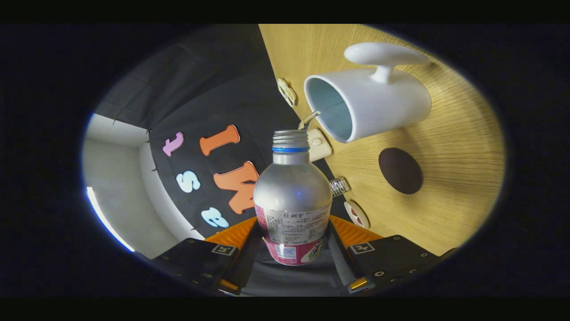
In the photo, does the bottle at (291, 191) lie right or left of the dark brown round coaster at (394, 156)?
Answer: left
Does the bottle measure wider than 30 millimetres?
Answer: Yes
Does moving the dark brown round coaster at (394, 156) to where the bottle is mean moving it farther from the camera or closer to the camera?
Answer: closer
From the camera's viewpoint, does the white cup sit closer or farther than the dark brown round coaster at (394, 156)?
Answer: closer
